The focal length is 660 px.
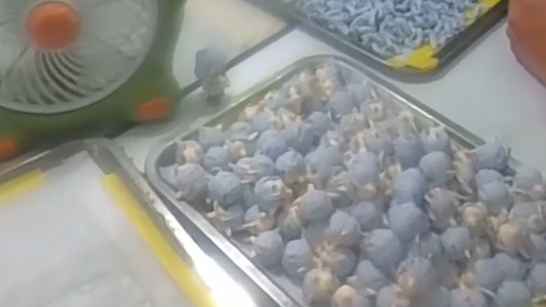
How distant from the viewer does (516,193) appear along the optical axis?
0.56m

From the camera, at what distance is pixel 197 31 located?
31.33 inches

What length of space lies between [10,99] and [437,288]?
1.320ft

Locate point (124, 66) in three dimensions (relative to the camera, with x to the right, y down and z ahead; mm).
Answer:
(-142, -84, 622)

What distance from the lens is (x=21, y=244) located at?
1.828 ft

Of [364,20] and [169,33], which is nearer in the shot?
[169,33]

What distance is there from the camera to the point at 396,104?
65.8 centimetres

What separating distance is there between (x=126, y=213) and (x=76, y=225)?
0.04 m

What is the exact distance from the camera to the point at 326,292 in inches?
20.11

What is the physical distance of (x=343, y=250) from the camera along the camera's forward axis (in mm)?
523

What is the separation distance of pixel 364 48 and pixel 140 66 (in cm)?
26.1

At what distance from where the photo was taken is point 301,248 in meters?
0.54

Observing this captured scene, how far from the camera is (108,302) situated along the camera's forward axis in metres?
0.52

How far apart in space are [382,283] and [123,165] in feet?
0.83

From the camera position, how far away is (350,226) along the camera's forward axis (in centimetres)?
53.0

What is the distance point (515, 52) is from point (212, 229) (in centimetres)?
39.5

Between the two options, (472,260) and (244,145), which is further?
(244,145)

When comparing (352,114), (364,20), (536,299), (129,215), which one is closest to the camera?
(536,299)

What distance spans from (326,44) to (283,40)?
0.175ft

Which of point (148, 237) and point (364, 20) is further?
point (364, 20)

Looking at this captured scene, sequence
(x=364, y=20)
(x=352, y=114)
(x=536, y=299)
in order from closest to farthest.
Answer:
(x=536, y=299) → (x=352, y=114) → (x=364, y=20)

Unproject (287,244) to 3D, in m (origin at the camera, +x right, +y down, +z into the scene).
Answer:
(0.012, 0.074, 0.543)

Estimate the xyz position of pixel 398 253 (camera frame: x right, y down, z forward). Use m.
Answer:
(0.097, 0.076, 0.515)
